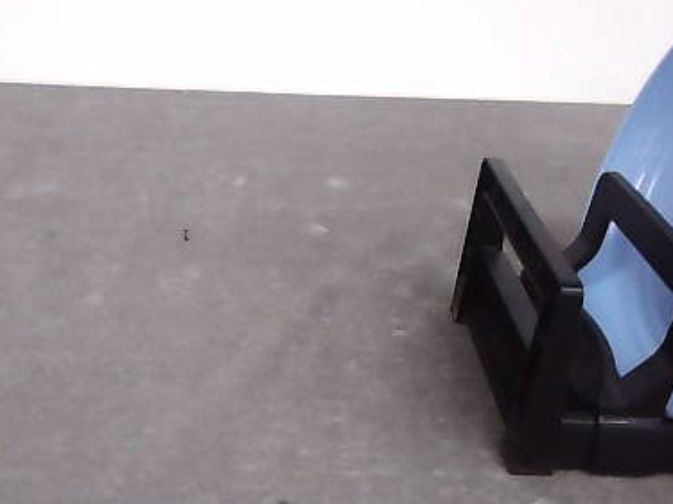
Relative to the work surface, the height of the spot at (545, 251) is 78 millimetres.
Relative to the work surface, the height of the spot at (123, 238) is 0 millimetres.
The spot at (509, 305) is 39 millimetres above the work surface.
